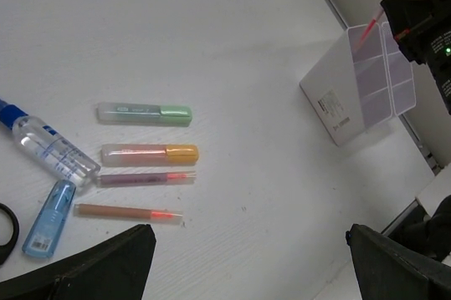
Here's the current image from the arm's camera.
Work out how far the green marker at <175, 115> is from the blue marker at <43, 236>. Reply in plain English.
I'd say 212 mm.
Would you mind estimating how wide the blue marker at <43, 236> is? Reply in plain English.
Around 25 mm, I'd say.
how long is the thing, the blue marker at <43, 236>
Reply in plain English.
around 83 mm
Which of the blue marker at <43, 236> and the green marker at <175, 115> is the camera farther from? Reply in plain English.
The green marker is further.
